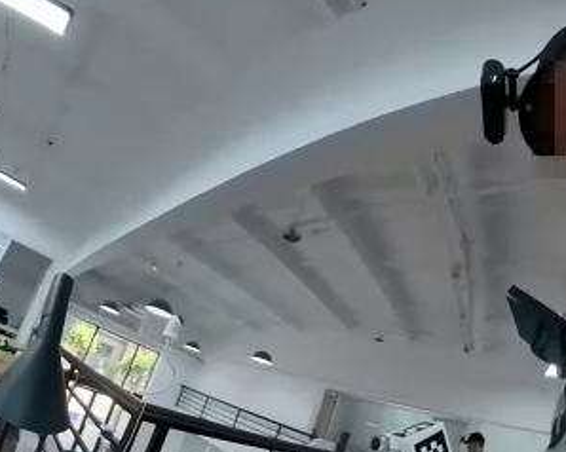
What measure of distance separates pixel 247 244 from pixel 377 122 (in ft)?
13.51

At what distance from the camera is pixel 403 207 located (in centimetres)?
348.8

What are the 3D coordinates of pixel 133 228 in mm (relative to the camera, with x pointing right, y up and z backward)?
(-1184, 29, -2169)

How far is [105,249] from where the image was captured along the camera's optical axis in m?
2.67

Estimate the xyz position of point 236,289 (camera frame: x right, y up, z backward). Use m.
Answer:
(-1.031, -1.445, -6.575)

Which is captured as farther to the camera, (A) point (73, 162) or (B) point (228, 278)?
(B) point (228, 278)

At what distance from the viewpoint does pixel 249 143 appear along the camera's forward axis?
5.436 ft

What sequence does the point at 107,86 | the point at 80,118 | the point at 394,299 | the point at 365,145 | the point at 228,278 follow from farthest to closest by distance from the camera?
the point at 228,278, the point at 394,299, the point at 80,118, the point at 107,86, the point at 365,145

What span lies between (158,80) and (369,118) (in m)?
2.50

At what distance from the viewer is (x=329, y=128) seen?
48.03 inches

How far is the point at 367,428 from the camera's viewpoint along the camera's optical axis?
5951mm

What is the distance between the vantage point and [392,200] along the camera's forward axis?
11.337 feet

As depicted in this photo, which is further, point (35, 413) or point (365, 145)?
point (365, 145)

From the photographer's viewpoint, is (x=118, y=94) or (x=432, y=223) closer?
(x=118, y=94)

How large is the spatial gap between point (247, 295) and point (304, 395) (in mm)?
2901

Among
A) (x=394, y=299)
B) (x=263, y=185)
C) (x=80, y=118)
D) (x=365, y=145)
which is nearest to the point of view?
(x=365, y=145)

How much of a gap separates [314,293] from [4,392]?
18.421 feet

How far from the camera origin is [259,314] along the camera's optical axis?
24.702 feet

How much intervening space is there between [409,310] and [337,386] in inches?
98.70

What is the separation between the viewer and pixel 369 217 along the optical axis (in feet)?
12.38

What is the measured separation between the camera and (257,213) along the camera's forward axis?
4409 mm

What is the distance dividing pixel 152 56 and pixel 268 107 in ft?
5.20

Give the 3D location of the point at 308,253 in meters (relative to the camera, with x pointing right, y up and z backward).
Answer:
(0.430, -0.447, -5.018)
